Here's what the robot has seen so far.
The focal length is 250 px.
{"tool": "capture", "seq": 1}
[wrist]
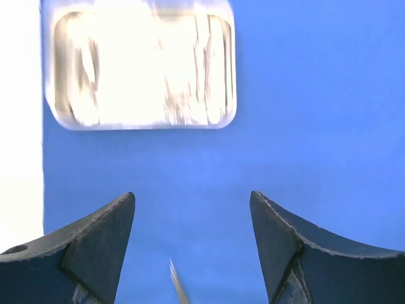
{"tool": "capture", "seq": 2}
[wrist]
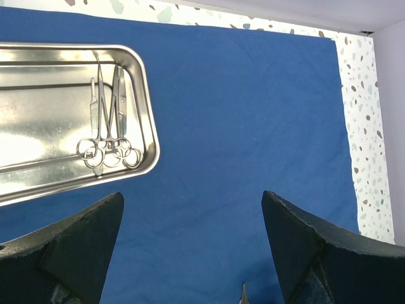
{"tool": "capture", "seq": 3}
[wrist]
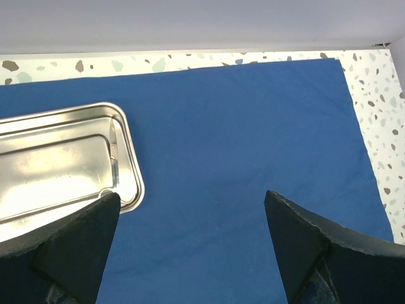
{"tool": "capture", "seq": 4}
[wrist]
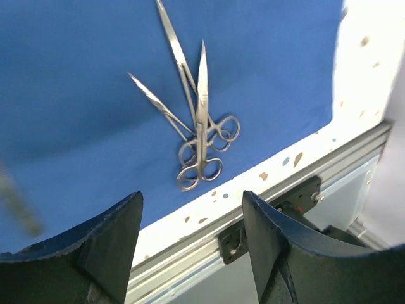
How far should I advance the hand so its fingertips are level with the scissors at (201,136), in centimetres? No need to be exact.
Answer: 9
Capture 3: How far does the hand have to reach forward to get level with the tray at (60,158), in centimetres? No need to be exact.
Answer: 16
